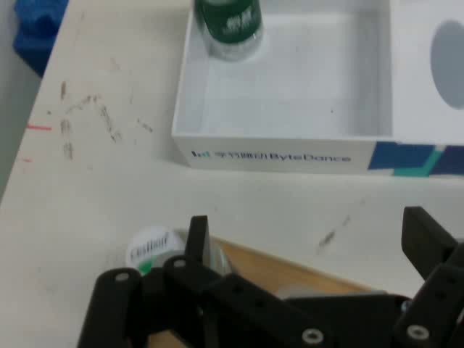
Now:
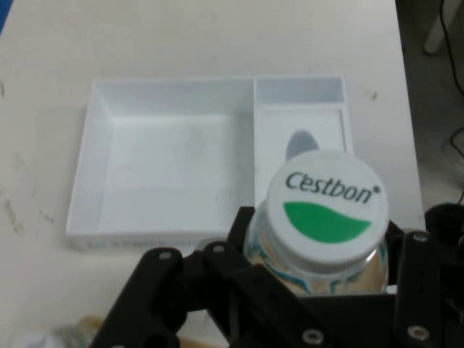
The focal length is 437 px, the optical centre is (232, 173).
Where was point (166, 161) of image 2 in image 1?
[274, 67]
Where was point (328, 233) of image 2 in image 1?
out of view
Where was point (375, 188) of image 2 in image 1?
out of view
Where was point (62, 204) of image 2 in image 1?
[161, 112]
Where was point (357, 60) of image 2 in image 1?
out of view
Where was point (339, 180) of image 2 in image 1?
out of view
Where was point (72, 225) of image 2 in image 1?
[178, 127]
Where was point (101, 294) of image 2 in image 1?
[204, 208]
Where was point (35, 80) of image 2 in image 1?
out of view
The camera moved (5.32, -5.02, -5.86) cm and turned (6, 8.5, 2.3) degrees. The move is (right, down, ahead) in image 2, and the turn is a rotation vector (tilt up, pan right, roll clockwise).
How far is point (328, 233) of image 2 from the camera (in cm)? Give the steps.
Same point in image 1: out of view, so can't triangulate
Estimated depth ≈ 13.3 cm
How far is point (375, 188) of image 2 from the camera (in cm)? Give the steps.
Same point in image 1: out of view, so can't triangulate
Estimated depth ≈ 14.2 cm
